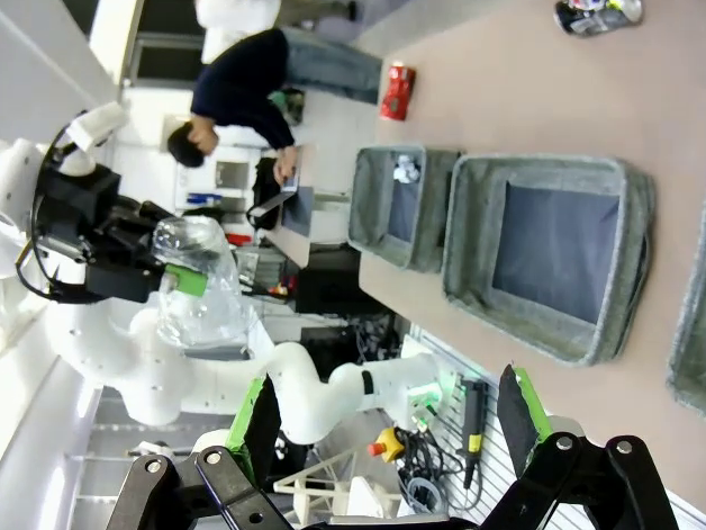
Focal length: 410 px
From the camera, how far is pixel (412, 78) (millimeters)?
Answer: Around 836 millimeters
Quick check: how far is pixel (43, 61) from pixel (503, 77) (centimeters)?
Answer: Around 312.5 centimeters
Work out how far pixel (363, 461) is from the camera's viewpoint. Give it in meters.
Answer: Around 2.722 meters
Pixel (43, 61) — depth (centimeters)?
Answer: Around 210.7 centimeters
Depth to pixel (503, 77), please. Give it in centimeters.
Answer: Around 59.0 centimeters
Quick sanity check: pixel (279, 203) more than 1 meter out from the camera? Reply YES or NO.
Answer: YES
